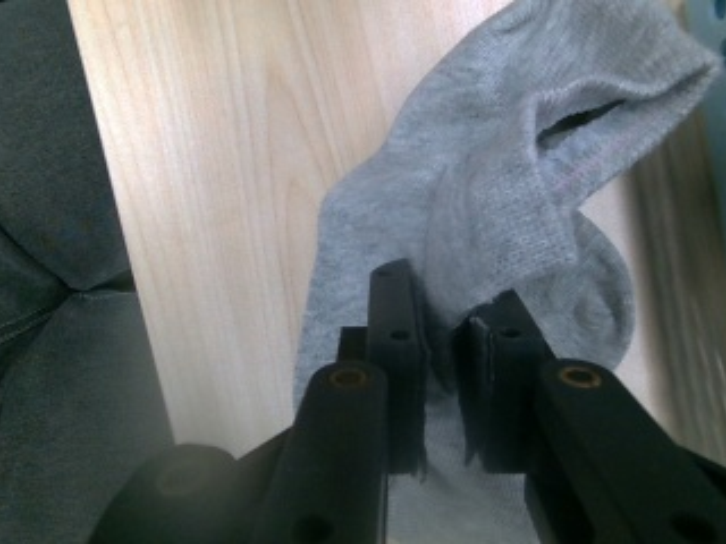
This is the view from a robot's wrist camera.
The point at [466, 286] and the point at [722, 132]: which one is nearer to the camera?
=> the point at [466, 286]
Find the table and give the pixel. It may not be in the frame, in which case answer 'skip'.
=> [216, 171]
